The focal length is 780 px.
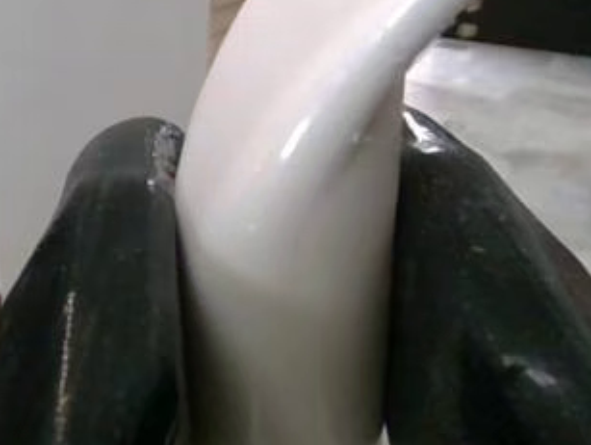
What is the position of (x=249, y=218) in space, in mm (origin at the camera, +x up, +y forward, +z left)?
(0, 62, 4)

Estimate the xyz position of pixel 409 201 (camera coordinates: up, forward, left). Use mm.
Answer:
(2, 71, -10)

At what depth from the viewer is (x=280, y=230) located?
2.45 inches

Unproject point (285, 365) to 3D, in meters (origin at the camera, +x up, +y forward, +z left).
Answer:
(-0.012, 0.069, 0.001)

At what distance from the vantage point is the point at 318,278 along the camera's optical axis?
65mm

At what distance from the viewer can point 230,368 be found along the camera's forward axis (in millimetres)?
70

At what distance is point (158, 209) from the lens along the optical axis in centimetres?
6.9

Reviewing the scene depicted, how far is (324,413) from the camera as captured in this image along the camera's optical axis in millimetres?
73

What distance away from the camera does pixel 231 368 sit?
0.07m

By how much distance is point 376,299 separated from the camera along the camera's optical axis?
69 mm

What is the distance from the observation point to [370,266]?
6.7cm

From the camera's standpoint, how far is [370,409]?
0.07m
